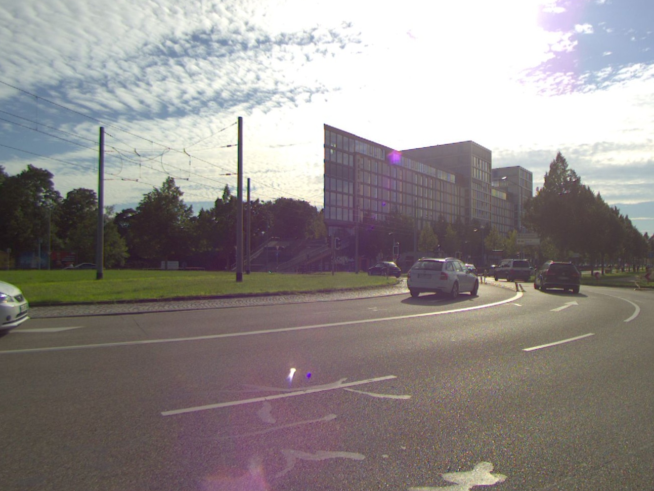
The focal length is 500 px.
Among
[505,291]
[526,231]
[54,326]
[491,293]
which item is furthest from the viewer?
[526,231]

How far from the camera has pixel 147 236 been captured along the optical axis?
70.9 m

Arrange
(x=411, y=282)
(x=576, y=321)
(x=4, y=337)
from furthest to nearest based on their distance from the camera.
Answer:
(x=411, y=282) > (x=576, y=321) > (x=4, y=337)

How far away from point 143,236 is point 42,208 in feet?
74.5

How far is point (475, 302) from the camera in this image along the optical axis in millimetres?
15222

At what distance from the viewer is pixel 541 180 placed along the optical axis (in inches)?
2387

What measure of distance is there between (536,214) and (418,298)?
47165 mm

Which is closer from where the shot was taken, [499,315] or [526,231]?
[499,315]

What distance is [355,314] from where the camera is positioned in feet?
39.2

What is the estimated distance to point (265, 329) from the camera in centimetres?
966

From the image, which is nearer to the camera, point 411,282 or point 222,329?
point 222,329

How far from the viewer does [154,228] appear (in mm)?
70031

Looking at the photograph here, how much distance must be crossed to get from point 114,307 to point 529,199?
195 ft

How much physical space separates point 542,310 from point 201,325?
9218 millimetres

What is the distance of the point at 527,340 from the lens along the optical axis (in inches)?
336

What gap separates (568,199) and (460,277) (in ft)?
148

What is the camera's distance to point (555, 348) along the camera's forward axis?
25.8ft

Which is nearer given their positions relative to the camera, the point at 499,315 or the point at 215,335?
the point at 215,335

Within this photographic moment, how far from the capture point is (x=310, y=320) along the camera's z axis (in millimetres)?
10967

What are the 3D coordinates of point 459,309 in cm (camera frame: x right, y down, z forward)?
(365, 168, 1354)

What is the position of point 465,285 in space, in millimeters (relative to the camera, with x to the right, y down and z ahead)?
(5586, 1560, 19703)

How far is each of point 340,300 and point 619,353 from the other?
28.3 ft

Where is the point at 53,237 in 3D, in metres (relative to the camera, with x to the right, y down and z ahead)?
(-43.10, -1.27, 81.86)
